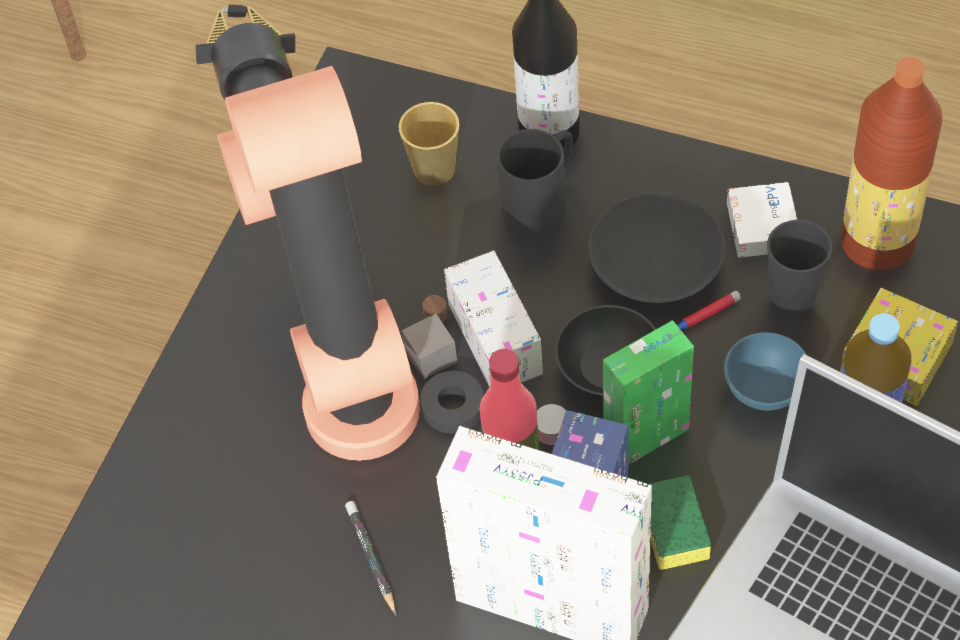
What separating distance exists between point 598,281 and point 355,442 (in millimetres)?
361

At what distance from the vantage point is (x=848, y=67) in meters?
3.332

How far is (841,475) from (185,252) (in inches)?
57.40

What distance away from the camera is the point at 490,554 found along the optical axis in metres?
1.961

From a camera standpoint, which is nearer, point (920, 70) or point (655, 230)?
point (920, 70)

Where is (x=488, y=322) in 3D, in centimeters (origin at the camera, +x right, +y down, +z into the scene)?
(1.0, 0.3, 219.5)

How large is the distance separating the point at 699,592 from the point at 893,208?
49.0 cm

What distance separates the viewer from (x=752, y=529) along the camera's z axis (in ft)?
6.900

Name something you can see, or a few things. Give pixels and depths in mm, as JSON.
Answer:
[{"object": "marker", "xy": [709, 310], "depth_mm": 2262}, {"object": "bowl", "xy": [763, 370], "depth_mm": 2222}]

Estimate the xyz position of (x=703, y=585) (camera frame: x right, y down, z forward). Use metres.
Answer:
(0.239, 0.284, 2.083)

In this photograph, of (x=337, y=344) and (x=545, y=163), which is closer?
(x=337, y=344)

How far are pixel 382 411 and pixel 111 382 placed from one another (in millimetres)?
1011

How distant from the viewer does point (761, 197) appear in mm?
2325

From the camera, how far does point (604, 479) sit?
1848mm

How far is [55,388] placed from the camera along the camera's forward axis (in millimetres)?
3069

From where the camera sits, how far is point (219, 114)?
3.358 m

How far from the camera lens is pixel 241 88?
6.883 ft
